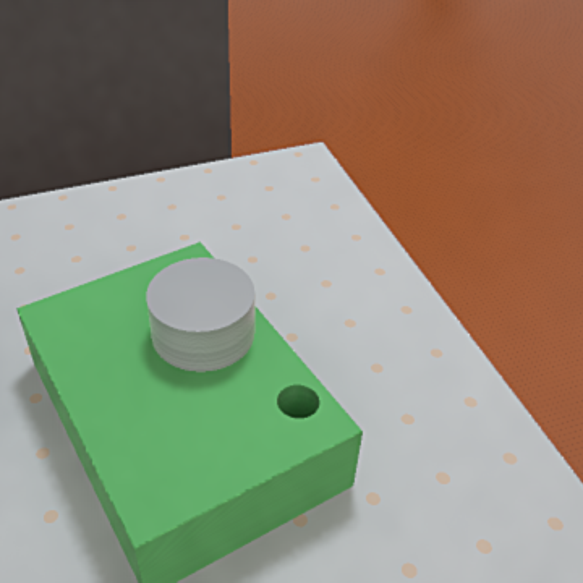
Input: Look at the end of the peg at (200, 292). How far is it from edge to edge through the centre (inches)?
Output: 1.9 inches.
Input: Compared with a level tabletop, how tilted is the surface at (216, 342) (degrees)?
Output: 90 deg.
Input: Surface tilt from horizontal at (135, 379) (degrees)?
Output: 0 deg.
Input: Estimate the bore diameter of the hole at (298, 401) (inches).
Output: 0.7 inches.
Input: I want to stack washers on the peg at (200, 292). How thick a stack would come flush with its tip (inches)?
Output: 1.0 inches.
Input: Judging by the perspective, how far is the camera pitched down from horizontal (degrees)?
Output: 43 deg.
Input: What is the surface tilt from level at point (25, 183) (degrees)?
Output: 90 deg.
